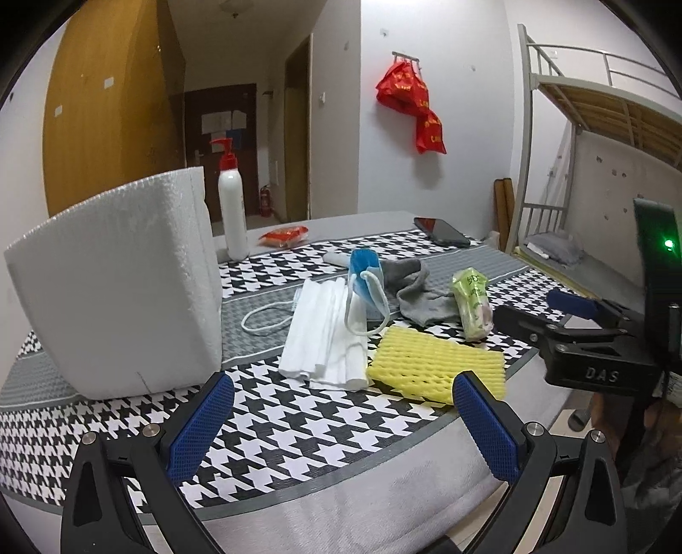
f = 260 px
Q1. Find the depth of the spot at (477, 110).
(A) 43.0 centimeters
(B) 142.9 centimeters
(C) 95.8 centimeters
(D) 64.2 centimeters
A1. B

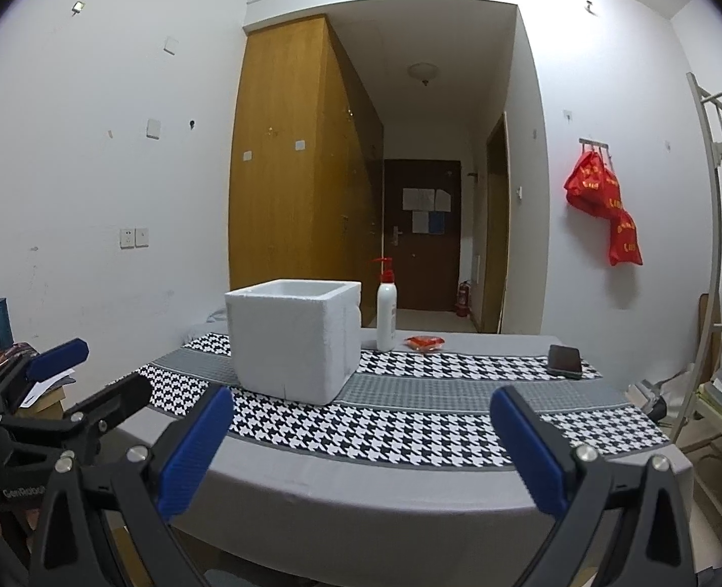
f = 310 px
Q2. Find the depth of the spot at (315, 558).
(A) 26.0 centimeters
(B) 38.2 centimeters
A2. A

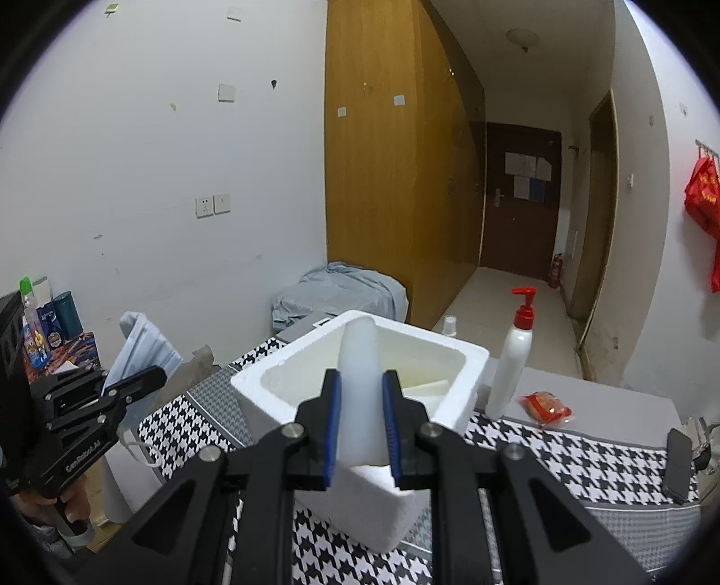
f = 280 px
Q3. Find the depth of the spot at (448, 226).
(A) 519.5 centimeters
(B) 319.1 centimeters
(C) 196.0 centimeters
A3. C

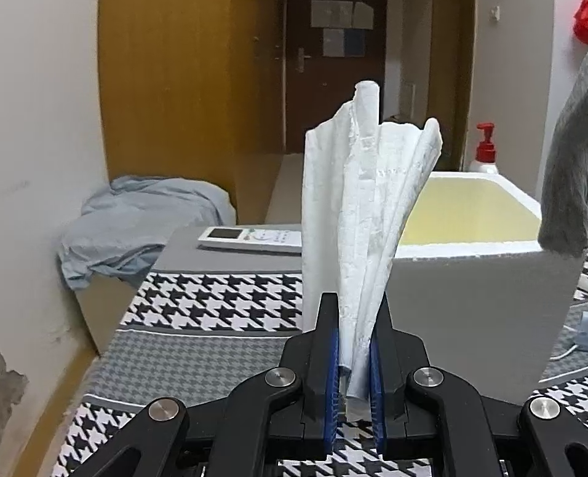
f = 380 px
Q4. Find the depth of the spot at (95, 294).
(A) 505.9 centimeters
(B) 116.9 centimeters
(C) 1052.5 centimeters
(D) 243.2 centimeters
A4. B

